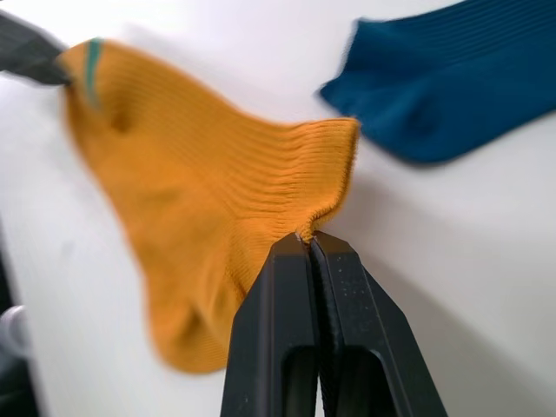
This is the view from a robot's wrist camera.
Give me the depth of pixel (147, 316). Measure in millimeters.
162 millimeters

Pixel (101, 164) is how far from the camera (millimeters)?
217 millimeters

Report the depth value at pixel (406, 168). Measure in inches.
6 inches

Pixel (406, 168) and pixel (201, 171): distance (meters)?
0.09 meters

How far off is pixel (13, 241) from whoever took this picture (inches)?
10 inches

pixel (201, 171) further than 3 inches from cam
yes

